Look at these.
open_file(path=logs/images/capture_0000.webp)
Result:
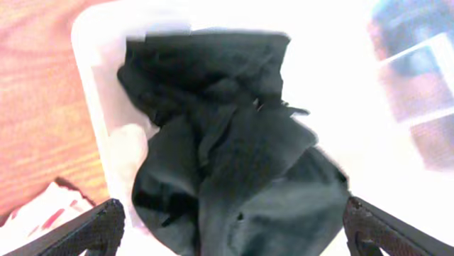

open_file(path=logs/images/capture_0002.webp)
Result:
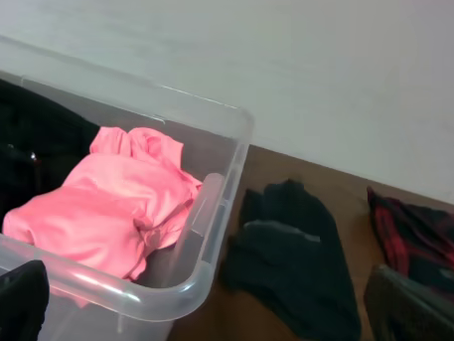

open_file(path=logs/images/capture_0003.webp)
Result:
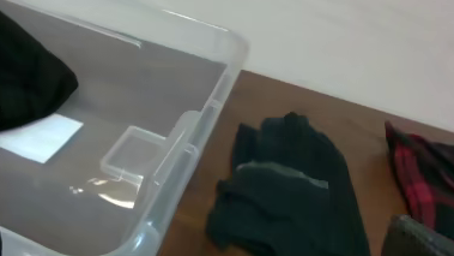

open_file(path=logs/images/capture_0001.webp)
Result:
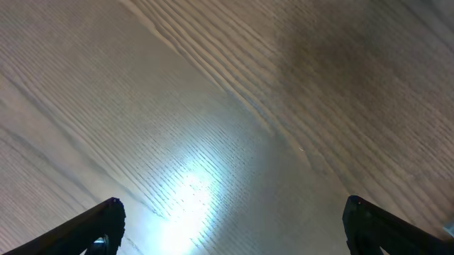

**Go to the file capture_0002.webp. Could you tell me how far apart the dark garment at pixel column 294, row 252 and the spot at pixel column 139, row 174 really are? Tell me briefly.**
Straight line: 0.174 metres.

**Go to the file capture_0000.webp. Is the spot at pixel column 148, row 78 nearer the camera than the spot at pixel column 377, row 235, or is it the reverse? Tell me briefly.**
Going with the spot at pixel column 377, row 235.

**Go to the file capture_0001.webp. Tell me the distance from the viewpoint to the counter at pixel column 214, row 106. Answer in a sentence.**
The counter at pixel column 214, row 106 sits about 0.291 metres away.

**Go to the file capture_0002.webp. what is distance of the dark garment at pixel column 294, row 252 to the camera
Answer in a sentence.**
I'd estimate 0.331 metres.

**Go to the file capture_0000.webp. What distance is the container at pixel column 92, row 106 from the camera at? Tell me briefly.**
Maybe 0.305 metres.

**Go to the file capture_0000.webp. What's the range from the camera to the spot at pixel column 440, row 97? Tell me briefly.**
0.365 metres from the camera.

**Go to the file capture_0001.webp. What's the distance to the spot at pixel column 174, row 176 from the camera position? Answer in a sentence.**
Its depth is about 0.306 metres.

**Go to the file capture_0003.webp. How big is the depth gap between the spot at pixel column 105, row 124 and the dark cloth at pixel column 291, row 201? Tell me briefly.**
Roughly 0.056 metres.

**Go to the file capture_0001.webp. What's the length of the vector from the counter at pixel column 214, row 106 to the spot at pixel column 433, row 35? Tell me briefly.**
Around 0.257 metres.

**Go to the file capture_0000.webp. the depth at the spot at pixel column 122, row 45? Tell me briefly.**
Looks like 0.321 metres.

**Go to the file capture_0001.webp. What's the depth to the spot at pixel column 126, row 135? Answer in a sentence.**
Its depth is about 0.311 metres.

